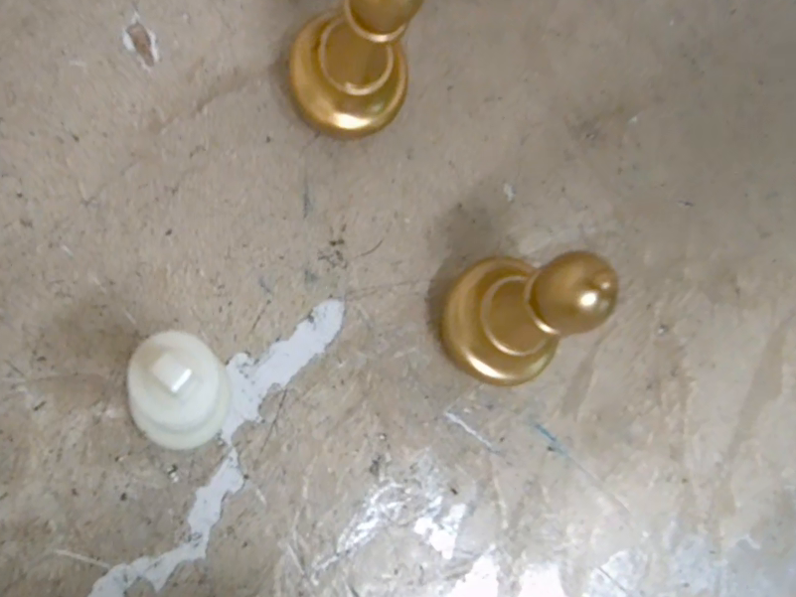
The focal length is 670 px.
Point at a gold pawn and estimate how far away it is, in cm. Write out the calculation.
Position in the image: (345, 53)
Edge pixels: (304, 25), (400, 43)
Apparent size = sqrt((400 - 304)^2 + (43 - 25)^2) = 98 px
Real size: about 2.0 cm
Depth = focal length * real size / apparent size = 670 * 2.0 / 98 = 13.7 cm
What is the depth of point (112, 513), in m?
0.130
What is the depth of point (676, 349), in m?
0.154
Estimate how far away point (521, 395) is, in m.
0.146
